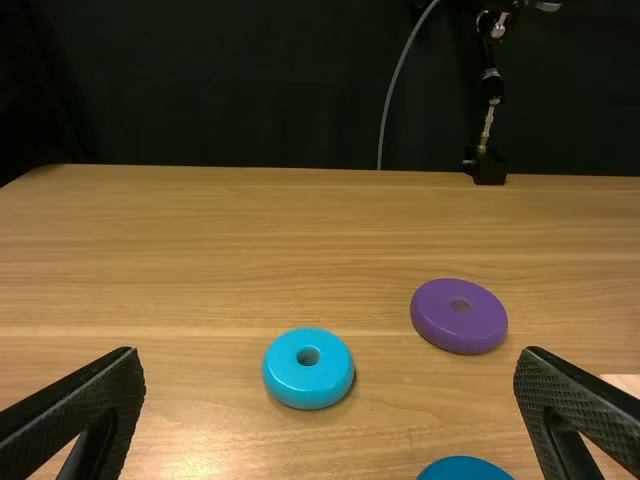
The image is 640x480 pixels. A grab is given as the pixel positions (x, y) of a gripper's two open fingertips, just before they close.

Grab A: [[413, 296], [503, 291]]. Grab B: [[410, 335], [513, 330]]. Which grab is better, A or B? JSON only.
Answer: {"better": "B", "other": "slips"}

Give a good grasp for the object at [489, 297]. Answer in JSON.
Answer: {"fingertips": [[403, 303], [512, 338]]}

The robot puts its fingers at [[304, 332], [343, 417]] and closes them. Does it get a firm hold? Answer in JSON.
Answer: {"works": true}

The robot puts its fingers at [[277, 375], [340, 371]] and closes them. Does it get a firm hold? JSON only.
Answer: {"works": false, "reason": "too_narrow"}

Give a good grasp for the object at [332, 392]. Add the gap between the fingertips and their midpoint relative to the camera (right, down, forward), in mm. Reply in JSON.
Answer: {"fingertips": [[249, 372], [367, 374]], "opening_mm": 82, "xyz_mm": [-10, 95, 273]}

